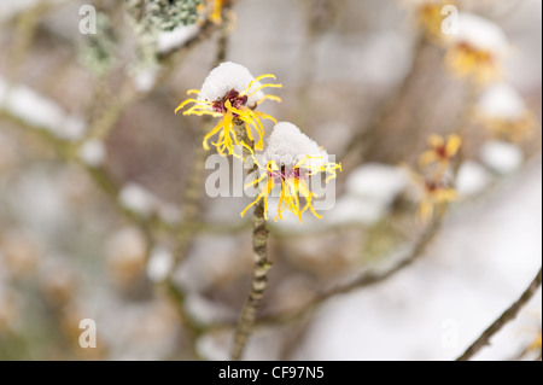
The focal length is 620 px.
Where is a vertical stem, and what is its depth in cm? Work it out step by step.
Pixel: (258, 264)
Endpoints: (239, 359), (244, 124)
Size in the image = √((244 − 239)² + (359 − 124)²) = 235 px
Real size ≈ 7.4 cm
Depth = focal length × real size ÷ size in the image = 620 × 7.4 ÷ 235 = 19.5 cm
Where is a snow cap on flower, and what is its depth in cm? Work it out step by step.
Pixel: (229, 82)
Endpoints: (204, 82), (260, 83)
Size in the image = √((260 − 204)² + (83 − 82)²) = 56 px
Real size ≈ 1.5 cm
Depth = focal length × real size ÷ size in the image = 620 × 1.5 ÷ 56 = 16.6 cm
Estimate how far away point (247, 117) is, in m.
0.157
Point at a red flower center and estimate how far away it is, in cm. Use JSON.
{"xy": [233, 101], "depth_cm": 15.9}
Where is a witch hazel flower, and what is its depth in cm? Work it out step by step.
Pixel: (232, 105)
Endpoints: (231, 62), (234, 155)
Size in the image = √((234 − 231)² + (155 − 62)²) = 93 px
Real size ≈ 2.4 cm
Depth = focal length × real size ÷ size in the image = 620 × 2.4 ÷ 93 = 16.0 cm
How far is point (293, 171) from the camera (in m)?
0.166
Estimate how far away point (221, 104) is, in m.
0.160
